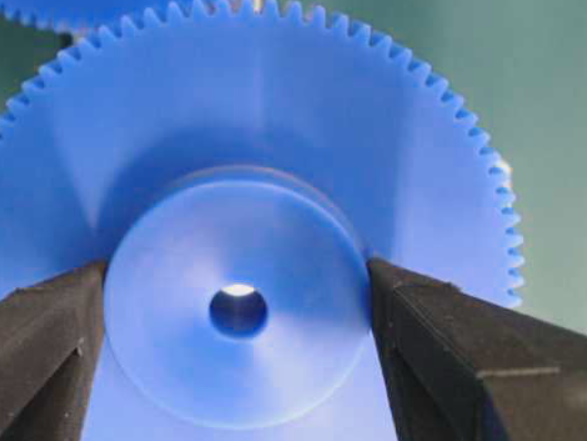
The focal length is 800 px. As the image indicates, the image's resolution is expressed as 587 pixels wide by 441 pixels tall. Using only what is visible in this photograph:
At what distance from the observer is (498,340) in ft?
0.353

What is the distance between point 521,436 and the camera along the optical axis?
85 millimetres

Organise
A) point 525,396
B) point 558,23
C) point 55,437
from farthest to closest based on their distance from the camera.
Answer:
point 558,23 → point 55,437 → point 525,396

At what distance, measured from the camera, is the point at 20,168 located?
161 mm

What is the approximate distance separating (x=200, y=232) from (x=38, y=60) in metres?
0.167

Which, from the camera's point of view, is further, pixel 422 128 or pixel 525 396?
pixel 422 128

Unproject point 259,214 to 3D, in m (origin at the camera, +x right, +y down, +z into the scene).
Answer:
(-0.007, -0.001, 0.151)

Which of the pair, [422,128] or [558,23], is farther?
[558,23]

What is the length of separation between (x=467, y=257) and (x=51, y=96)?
0.301 ft

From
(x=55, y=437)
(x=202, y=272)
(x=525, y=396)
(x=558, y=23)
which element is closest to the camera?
(x=525, y=396)

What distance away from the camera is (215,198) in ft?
0.490

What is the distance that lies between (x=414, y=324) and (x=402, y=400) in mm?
16

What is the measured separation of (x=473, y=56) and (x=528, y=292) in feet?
0.302

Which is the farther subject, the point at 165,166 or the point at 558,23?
the point at 558,23

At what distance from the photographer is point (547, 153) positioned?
297 mm

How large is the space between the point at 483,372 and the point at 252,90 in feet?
0.270

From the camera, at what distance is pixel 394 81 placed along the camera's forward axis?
0.525 feet

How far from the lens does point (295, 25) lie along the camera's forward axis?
0.514ft

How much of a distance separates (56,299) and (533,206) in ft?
0.701

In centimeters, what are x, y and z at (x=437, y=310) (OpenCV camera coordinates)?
(2.2, 1.4, 12.4)

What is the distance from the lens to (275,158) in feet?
0.533

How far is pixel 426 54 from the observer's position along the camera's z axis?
28.9 centimetres

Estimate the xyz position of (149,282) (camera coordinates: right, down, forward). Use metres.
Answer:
(-0.028, 0.012, 0.154)
